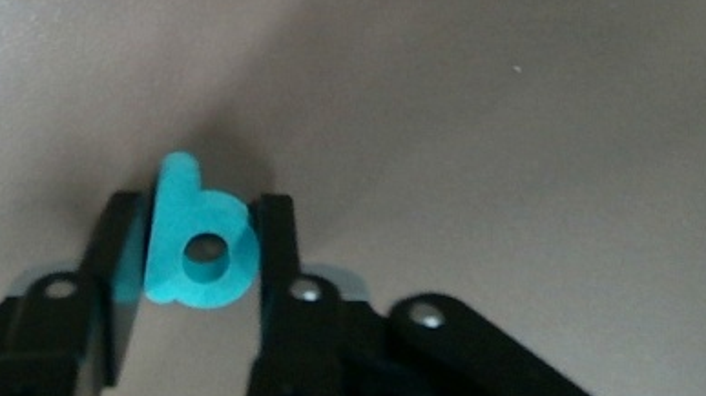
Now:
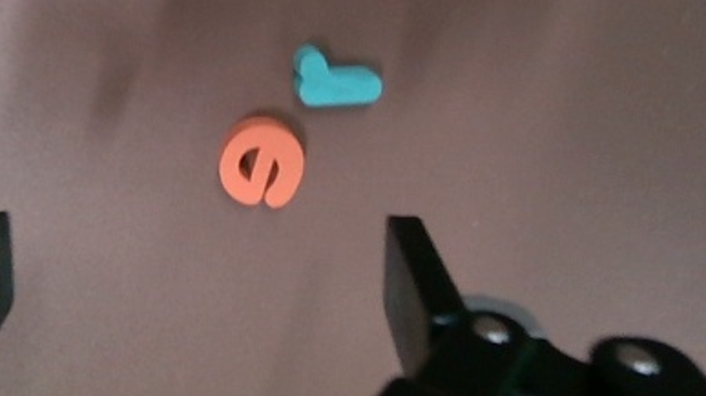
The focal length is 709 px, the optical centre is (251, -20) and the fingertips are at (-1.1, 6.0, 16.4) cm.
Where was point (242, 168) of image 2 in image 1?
out of view
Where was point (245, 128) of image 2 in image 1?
out of view
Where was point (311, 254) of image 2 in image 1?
[283, 7]
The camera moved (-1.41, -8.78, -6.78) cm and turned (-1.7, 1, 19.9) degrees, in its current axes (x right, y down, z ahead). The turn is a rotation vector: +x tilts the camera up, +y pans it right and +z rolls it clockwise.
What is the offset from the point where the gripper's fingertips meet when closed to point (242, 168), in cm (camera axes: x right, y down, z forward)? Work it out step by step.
Same point in image 1: out of view, so can't triangulate
Estimated depth ~ 21.2 cm
Right of the camera = (x - centre x) * depth / focal length = (242 - 251) * 21.2 / 709 = -0.3 cm
Down from the camera = (y - centre y) * depth / focal length = (168 - (-20)) * 21.2 / 709 = 5.6 cm
Offset = (right, down, depth) - fingertips = (-0.3, 5.6, 21.2) - (-1.1, 6.0, 16.4) = (0.8, -0.4, 4.8) cm
Between the fingers? no
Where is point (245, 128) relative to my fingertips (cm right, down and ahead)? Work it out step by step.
Same point in image 1: out of view, so can't triangulate
Estimated depth ~ 20.9 cm
Right of the camera = (x - centre x) * depth / focal length = (245 - 251) * 20.9 / 709 = -0.2 cm
Down from the camera = (y - centre y) * depth / focal length = (128 - (-20)) * 20.9 / 709 = 4.4 cm
Offset = (right, down, depth) - fingertips = (-0.2, 4.4, 20.9) - (-1.1, 6.0, 16.4) = (0.9, -1.6, 4.5) cm
Between the fingers? no
